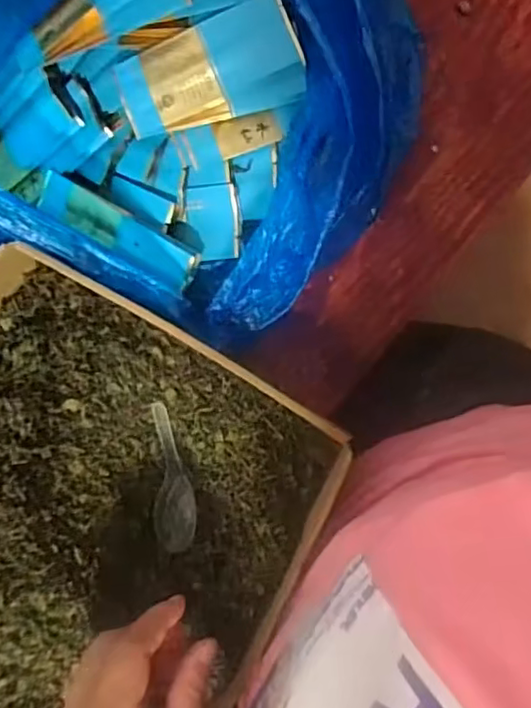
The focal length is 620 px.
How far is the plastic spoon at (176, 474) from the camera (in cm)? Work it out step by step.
Edge pixels: (164, 404), (168, 554)
Actual size parallel to the image plane: about 10.7 cm
Size in pixels = sqrt((168 - 164)^2 + (554 - 404)^2) = 150 px
Depth = focal length * actual size / size in pixels = 620 * 10.7 / 150 = 44.2 cm
